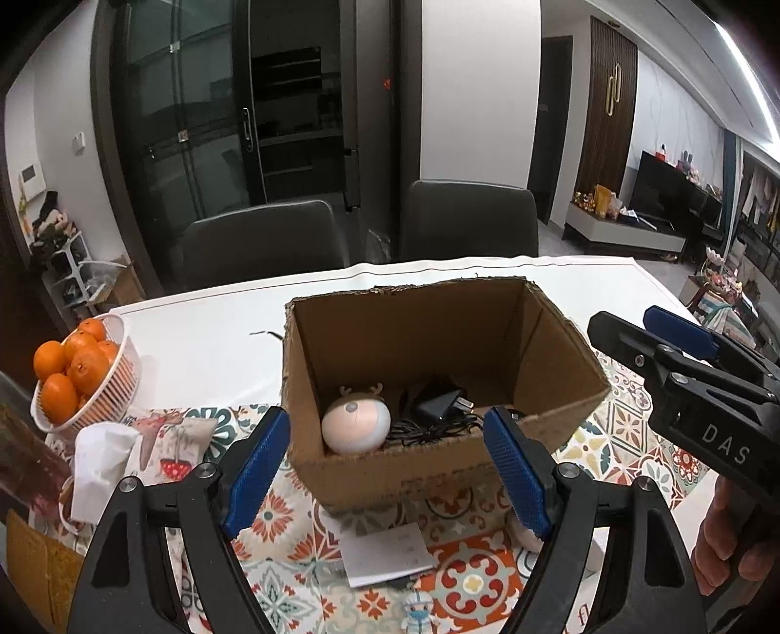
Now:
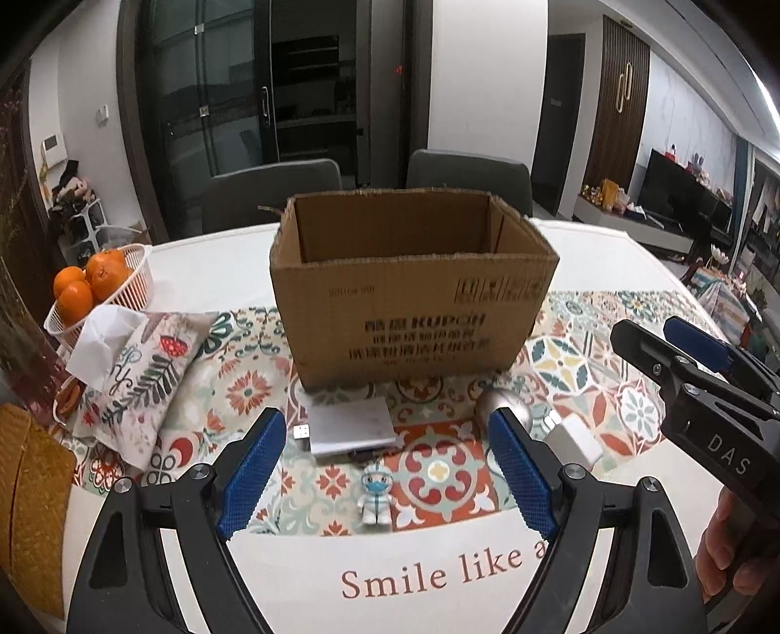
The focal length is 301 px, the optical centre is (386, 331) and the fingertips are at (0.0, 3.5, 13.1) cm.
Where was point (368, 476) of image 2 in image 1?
[410, 606]
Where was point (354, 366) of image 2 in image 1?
[382, 496]
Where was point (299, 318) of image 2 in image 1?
[323, 485]
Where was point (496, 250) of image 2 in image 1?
[528, 344]
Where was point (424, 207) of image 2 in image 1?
[449, 303]
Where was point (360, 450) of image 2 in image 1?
[398, 578]
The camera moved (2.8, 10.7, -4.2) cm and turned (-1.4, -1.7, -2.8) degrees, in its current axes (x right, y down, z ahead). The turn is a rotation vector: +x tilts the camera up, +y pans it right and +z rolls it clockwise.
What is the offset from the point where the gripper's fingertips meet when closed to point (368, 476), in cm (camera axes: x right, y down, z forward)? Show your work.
Match in image 1: (410, 606)
Lens distortion: too large to triangulate
Estimated depth ≈ 21.4 cm
Right of the camera ≈ -1.5 cm
Down from the camera ≈ 11.2 cm
From the fingertips = (right, down, depth) − fingertips = (-1.5, 11.2, 21.4) − (0.0, 3.5, 13.1) = (-1.5, 7.7, 8.3) cm
Between the fingers? no
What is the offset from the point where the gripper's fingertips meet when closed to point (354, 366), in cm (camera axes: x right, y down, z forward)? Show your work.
Match in image 1: (382, 496)
Lens distortion: too large to triangulate
Estimated depth ≈ 27.5 cm
Right of the camera = (x − centre x) × depth / focal length = (354 − 386) × 27.5 / 301 = -2.9 cm
Down from the camera = (y − centre y) × depth / focal length = (366 − 331) × 27.5 / 301 = 3.2 cm
From the fingertips = (right, down, depth) − fingertips = (-2.9, 3.2, 27.5) − (0.0, 3.5, 13.1) = (-2.9, -0.3, 14.4) cm
Between the fingers? no
